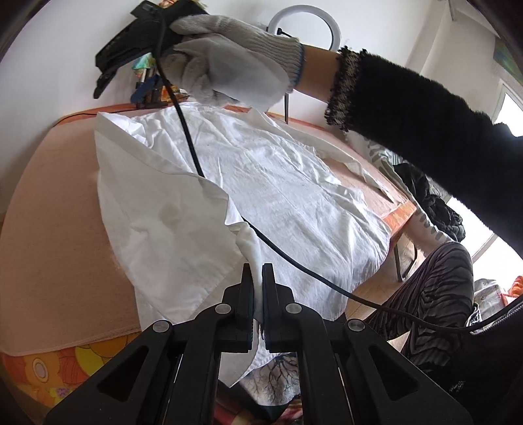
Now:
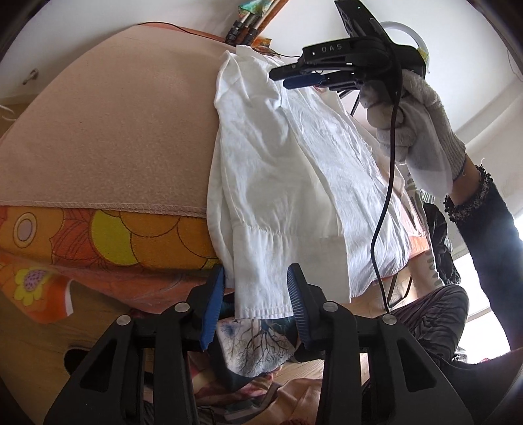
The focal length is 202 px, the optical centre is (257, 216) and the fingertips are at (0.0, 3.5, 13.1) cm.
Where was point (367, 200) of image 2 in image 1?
[316, 217]
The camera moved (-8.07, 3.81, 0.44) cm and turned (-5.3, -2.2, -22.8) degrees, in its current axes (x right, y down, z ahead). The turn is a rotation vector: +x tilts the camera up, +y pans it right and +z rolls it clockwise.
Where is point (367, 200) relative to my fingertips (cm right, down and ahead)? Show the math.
Match in image 1: (316, 217)
Lens distortion: too large to triangulate
Depth by eye ~ 29.8 cm
Right of the camera ~ 18.2 cm
Down from the camera ~ -2.7 cm
Offset = (right, down, depth) - fingertips = (18.2, -2.7, 29.8) - (0.0, 3.5, 13.1) = (18.2, -6.2, 16.7) cm
Would closing now pinch that exact spot? no
